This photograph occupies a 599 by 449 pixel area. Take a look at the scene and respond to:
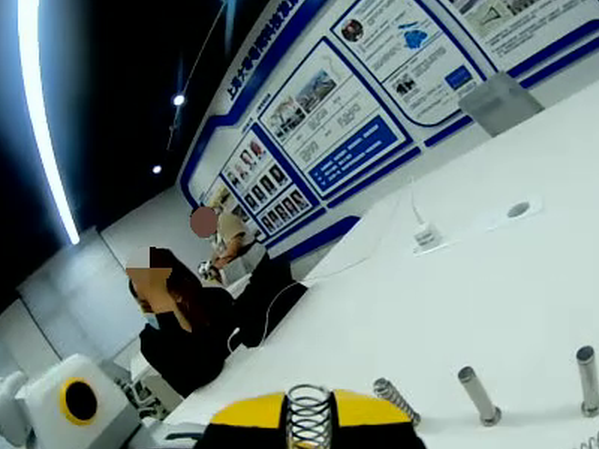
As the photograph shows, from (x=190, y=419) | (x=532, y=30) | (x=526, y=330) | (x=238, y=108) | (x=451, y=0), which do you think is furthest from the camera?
(x=238, y=108)

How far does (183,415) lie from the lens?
576mm

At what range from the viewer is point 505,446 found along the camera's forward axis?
13.5 cm

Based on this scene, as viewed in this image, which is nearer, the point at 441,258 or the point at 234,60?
the point at 441,258

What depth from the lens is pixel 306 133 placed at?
9.217ft

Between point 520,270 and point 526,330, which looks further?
point 520,270

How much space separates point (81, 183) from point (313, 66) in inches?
124.15

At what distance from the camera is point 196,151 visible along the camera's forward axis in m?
4.040

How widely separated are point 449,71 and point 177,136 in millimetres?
3619

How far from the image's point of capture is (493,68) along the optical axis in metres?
1.548

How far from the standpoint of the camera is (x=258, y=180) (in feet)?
11.731

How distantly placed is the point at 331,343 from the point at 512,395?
1.062 ft

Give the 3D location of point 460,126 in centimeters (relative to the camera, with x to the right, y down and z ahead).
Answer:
(112.0, -70.8, 193.6)

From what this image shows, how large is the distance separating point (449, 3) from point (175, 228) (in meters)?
4.686

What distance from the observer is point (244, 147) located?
3411mm

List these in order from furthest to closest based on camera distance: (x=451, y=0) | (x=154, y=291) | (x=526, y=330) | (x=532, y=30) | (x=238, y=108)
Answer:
(x=238, y=108) > (x=451, y=0) > (x=532, y=30) > (x=154, y=291) > (x=526, y=330)

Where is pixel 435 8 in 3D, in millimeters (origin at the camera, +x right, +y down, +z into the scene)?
(847, -1416, 1540)

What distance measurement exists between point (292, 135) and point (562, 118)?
2540mm

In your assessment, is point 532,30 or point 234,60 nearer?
point 532,30

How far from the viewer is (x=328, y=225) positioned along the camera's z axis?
3317mm

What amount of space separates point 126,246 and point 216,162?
6.615ft

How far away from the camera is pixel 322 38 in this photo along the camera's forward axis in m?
2.152

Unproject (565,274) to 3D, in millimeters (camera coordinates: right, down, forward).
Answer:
(257, 44, 222)
